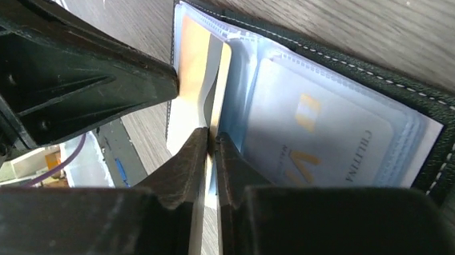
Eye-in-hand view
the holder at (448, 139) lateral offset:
Right by 59 mm
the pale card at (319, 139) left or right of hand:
Right
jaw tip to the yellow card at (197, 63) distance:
37 mm
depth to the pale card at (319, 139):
104 mm
